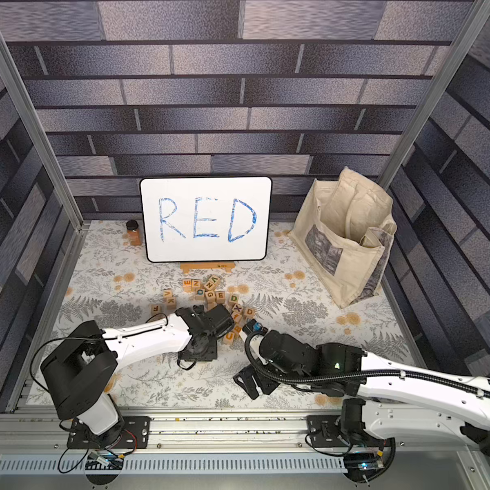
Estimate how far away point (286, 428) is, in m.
0.775
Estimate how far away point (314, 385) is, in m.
0.524
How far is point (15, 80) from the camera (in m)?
0.821
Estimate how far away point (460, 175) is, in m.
0.782
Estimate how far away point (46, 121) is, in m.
0.937
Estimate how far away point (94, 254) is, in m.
1.131
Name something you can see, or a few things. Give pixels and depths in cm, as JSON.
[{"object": "beige canvas tote bag", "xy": [342, 228], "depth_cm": 105.4}, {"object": "whiteboard with RED writing", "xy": [185, 219], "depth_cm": 97.9}, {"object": "wooden whiteboard stand", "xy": [185, 266], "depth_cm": 105.8}, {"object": "small brown spice jar", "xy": [134, 233], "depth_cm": 110.1}]
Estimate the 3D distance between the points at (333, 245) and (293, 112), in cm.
43.8
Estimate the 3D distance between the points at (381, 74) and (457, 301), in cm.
66.4
